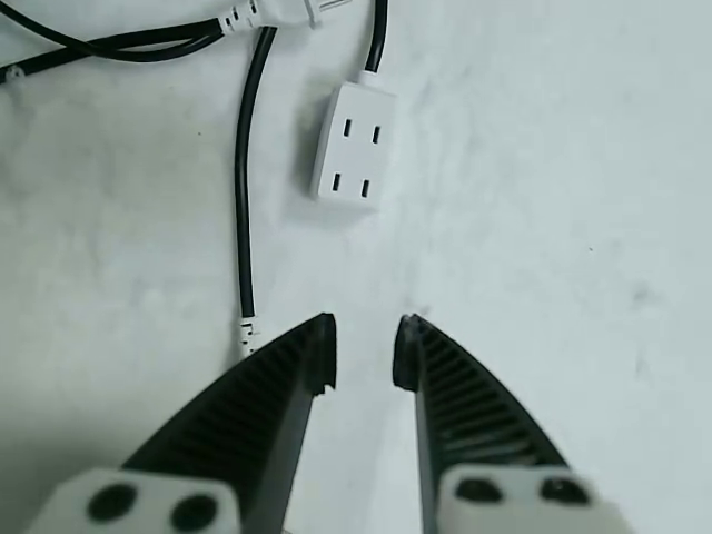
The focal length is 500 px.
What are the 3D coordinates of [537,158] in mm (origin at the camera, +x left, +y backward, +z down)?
(-79, -232, -50)

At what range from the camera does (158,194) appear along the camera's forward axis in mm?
209

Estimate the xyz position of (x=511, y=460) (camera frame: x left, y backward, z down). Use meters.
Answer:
(-0.024, -0.082, 0.032)

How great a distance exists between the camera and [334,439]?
9.12 inches

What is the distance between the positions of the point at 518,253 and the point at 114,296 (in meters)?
0.18

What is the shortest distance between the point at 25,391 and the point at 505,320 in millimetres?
212

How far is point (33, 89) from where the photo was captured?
197 mm

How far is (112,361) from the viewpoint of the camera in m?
0.21

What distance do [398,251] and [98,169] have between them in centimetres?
13.0

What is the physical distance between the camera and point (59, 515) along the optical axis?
7.0cm

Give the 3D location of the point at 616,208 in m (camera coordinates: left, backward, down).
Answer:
(-0.120, -0.241, -0.028)

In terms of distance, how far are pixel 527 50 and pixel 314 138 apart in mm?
104

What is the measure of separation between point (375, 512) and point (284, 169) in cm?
16.4

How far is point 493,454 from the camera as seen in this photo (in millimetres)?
84

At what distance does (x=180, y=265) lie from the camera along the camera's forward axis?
21.3 cm

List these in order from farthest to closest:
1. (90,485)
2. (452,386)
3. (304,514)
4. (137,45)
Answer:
(304,514)
(137,45)
(452,386)
(90,485)

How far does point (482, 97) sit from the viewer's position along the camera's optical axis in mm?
225

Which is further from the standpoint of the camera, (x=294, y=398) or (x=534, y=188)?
(x=534, y=188)

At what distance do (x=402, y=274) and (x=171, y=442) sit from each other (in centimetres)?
15.0

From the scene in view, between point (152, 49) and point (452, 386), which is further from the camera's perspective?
point (152, 49)

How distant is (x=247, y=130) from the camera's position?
0.21 metres

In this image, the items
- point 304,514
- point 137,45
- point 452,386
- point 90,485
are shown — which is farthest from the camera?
point 304,514
